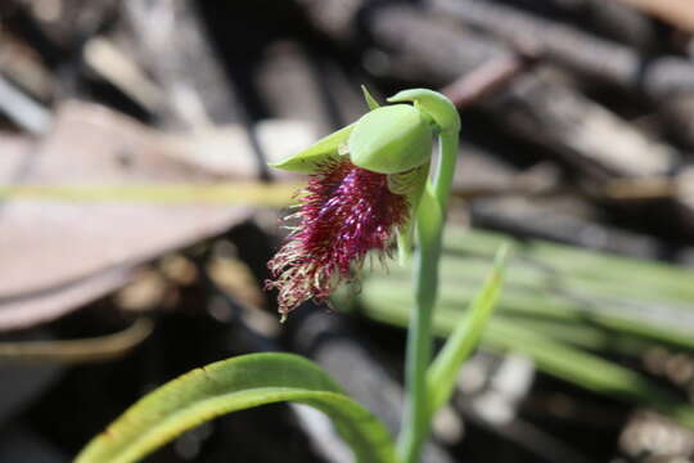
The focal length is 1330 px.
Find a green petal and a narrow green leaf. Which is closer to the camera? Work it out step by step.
Green petal: pixel (414, 202), depth: about 16.4 cm
Narrow green leaf: pixel (464, 337), depth: about 19.2 cm
Depths: 16.4 < 19.2
Closer: green petal
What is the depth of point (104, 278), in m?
0.248
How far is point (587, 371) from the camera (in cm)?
24.7
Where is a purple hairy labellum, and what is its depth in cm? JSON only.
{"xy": [336, 232], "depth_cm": 16.7}
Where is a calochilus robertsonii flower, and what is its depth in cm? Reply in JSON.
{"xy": [354, 199], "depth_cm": 16.6}
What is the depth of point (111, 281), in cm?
24.8
